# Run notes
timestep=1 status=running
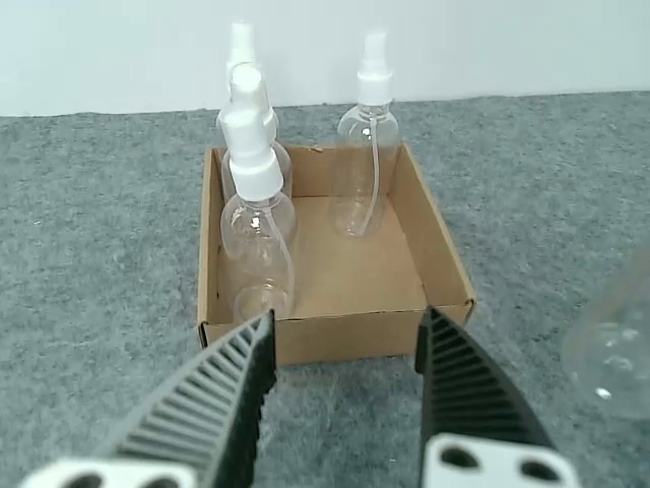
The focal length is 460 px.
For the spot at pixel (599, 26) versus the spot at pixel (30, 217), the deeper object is the spot at pixel (599, 26).
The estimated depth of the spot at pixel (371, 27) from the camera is 51.2cm.
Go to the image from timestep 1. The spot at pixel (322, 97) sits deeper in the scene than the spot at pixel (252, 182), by 32.0cm.
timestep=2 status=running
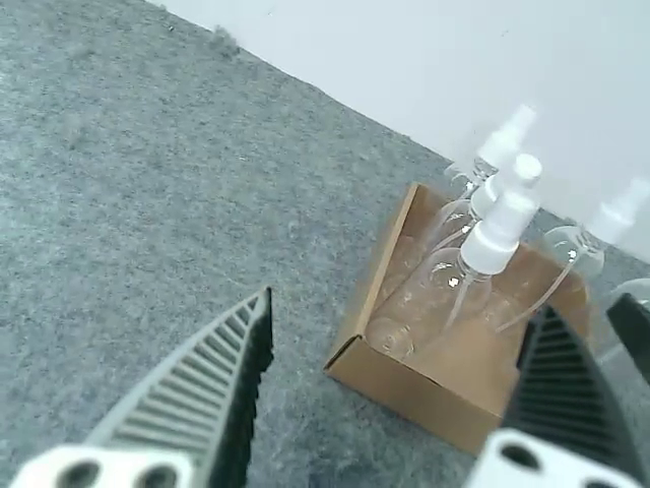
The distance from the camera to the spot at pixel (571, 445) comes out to 7.7cm.
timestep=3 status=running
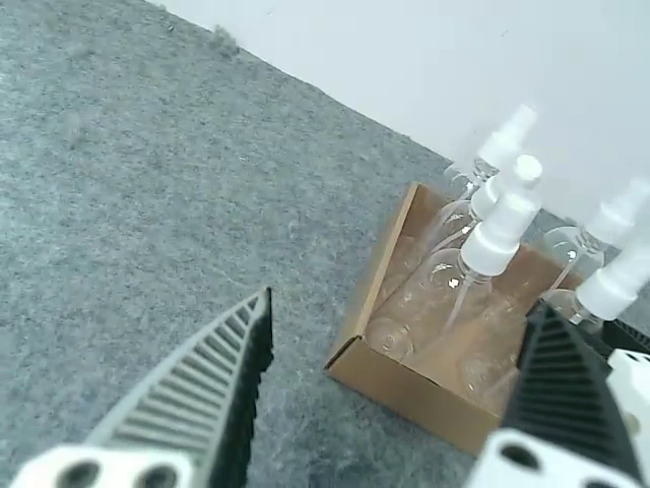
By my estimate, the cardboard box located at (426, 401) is 27.9cm from the camera.
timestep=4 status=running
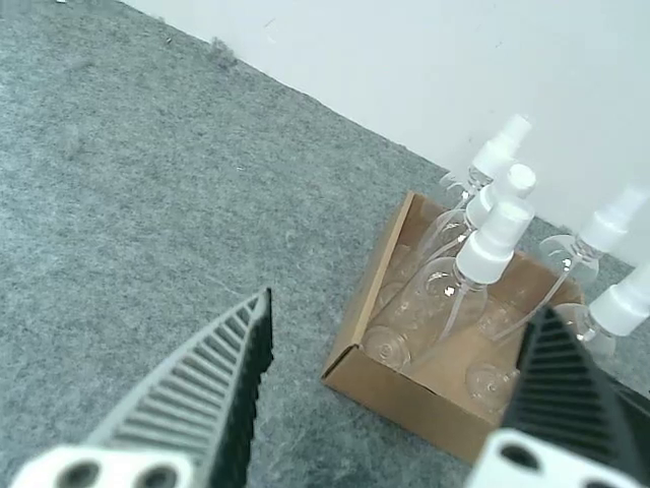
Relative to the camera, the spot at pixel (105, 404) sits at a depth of 24.4cm.
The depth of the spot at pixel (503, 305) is 40.3cm.
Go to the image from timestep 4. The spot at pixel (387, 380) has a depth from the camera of 27.2cm.
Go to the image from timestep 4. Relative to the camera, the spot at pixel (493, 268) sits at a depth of 24.2cm.
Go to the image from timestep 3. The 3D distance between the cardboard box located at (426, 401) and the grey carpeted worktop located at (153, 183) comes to 24.9cm.
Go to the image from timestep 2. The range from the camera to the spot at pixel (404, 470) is 27.6cm.
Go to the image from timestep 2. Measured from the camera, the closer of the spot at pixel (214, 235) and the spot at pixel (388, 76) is the spot at pixel (214, 235).
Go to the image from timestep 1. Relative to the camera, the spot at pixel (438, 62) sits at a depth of 55.1cm.
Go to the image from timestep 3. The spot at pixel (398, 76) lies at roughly 52.8cm from the camera.
